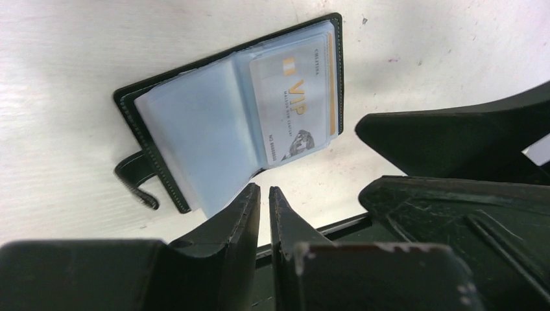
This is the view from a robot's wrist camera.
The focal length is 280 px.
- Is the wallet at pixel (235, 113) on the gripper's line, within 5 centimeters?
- Yes.
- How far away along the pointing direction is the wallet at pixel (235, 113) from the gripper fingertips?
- 65 millimeters.
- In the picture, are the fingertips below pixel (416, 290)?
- No.
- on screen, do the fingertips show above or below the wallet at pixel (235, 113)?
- Below.
